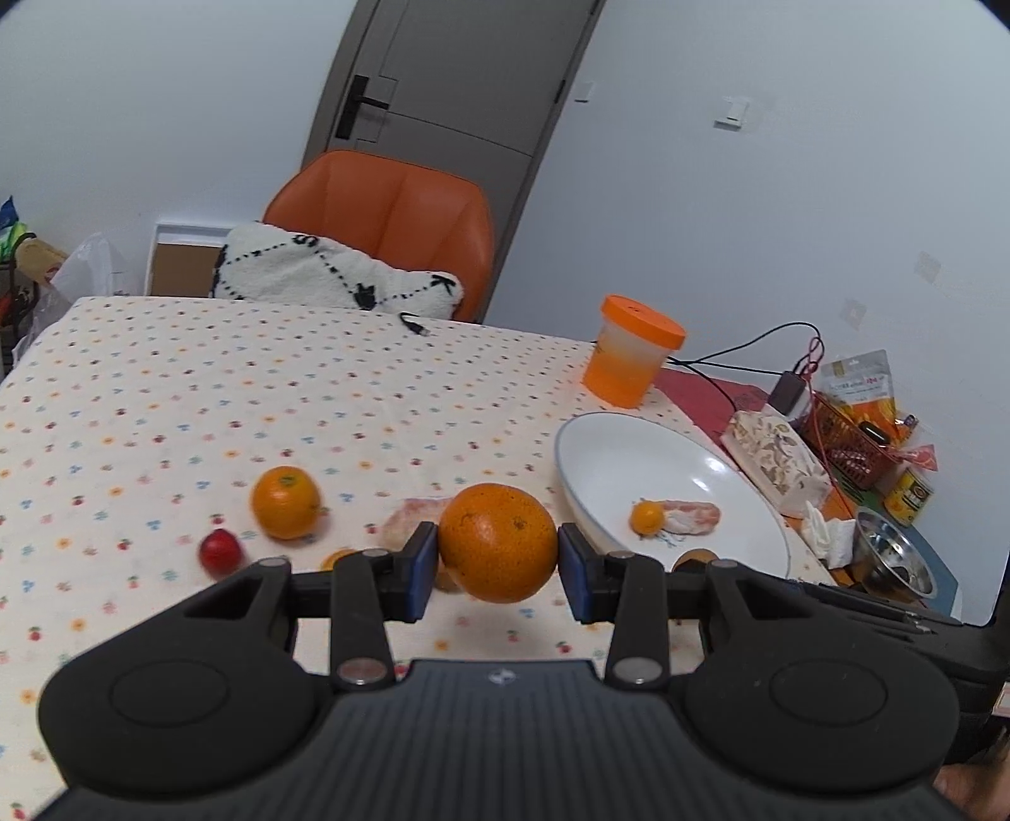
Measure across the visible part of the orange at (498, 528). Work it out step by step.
Actual size ≈ 3.8 cm
Opposite edges: (498, 484), (498, 602)
Apparent size = 602 - 484 = 118 px
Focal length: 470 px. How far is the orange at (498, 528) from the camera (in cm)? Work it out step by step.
Distance from the camera = focal length × actual size / apparent size = 470 × 3.8 / 118 = 15.1 cm
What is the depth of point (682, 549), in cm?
32.5
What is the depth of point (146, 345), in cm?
31.1
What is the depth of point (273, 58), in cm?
103.2
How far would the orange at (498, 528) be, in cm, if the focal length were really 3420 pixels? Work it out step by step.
Distance from the camera = focal length × actual size / apparent size = 3420 × 3.8 / 118 = 110.1 cm
